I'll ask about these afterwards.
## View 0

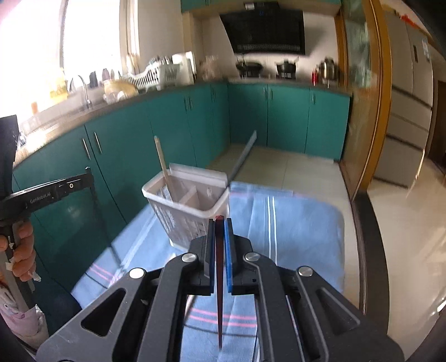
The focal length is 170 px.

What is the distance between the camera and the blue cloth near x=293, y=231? roughly 365 mm
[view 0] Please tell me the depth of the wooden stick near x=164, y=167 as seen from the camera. roughly 319 mm
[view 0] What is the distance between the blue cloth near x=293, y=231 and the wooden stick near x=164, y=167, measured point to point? roughly 317 mm
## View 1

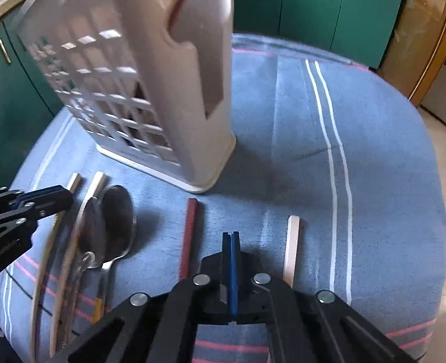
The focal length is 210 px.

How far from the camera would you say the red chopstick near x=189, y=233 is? roughly 128 mm
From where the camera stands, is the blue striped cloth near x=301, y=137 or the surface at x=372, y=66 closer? the blue striped cloth near x=301, y=137
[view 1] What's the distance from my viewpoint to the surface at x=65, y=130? roughly 187 mm
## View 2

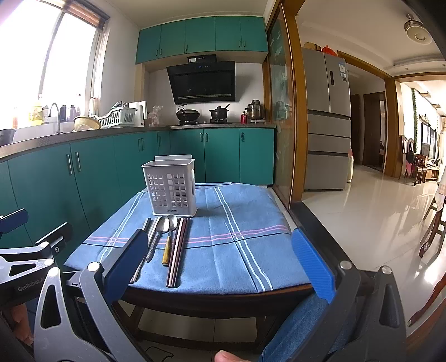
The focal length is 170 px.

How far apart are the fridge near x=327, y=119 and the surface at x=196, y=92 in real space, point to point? roughly 1777 mm
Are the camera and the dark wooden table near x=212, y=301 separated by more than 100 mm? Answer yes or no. yes
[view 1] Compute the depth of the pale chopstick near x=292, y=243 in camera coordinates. roughly 121 mm
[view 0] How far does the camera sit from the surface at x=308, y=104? roughly 1383 mm
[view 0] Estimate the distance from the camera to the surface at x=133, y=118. roughly 727 mm
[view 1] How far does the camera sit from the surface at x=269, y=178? roughly 145 mm
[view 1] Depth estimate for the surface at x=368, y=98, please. roughly 182 mm
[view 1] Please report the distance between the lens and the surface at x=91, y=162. roughly 162 mm
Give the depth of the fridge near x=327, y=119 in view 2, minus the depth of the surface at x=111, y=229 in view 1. 1559 mm
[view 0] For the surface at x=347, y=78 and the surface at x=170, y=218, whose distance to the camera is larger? the surface at x=347, y=78
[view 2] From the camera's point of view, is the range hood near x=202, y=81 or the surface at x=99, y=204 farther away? the range hood near x=202, y=81
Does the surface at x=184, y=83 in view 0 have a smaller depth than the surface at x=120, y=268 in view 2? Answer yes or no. no
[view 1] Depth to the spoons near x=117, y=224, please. roughly 127 mm
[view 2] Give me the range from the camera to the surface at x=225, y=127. roughly 1939 mm
